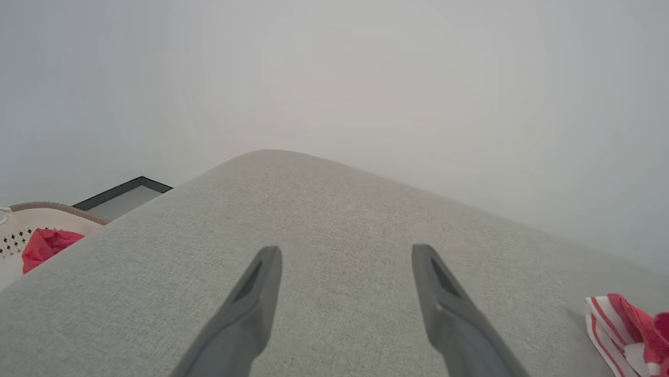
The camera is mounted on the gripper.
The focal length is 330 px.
What's the camera's distance to the spot at (222, 373)? Answer: 6.5 cm
The spot at (245, 173) is how far from the camera? Answer: 45.6 cm
what depth is the spot at (423, 51) at Answer: 63.5 cm
Is the spot at (383, 257) nearer to the camera than the spot at (192, 105), or the other way round? Answer: the spot at (383, 257)
Is the spot at (207, 345) farther from the camera than the spot at (542, 48), or is it the other way around? Answer: the spot at (542, 48)
